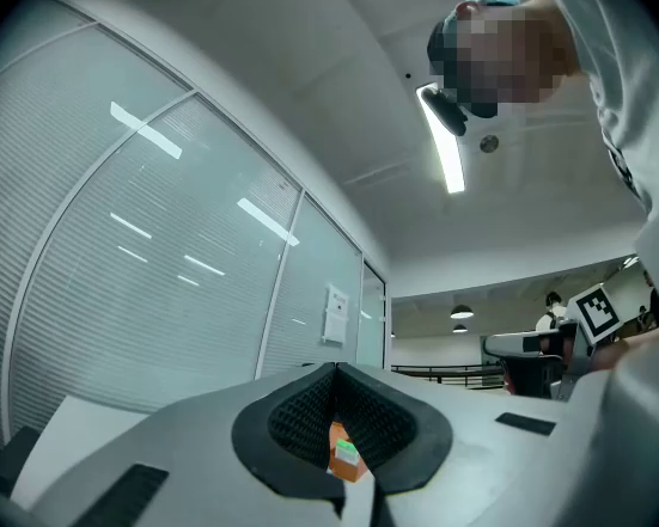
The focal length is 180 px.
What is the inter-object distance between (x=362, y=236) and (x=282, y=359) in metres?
1.964

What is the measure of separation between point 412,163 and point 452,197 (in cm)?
107.4

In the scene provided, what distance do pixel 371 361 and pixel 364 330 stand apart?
48.6 cm

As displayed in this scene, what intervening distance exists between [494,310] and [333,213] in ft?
25.013

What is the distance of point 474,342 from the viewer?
5.757m

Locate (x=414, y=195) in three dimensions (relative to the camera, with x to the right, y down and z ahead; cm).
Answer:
(147.2, -121.4, 290.4)

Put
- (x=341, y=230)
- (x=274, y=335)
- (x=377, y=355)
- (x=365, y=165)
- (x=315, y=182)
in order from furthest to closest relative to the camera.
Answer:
(x=365, y=165) > (x=377, y=355) > (x=341, y=230) > (x=315, y=182) > (x=274, y=335)

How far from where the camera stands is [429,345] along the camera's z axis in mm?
6493

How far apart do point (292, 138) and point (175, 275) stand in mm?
1644

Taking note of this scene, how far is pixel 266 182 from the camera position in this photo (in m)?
1.261

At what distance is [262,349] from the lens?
0.946 metres

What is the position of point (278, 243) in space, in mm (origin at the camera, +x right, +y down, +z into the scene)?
(-361, -145, 1246)

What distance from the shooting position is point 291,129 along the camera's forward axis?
1.624 meters

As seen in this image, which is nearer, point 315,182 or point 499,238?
point 315,182

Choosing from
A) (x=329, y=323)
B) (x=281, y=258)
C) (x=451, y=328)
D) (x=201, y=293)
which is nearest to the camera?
(x=201, y=293)

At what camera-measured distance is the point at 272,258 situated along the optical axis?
3.856 feet

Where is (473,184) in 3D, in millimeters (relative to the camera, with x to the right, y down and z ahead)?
(2454, -1413, 2507)

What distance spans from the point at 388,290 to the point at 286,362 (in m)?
2.396

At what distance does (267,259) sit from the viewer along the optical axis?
114.0 centimetres

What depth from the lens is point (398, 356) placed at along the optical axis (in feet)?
22.368

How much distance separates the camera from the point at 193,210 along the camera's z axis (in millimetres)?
800

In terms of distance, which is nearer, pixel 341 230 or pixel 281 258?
pixel 281 258

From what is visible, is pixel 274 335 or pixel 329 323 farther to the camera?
pixel 329 323
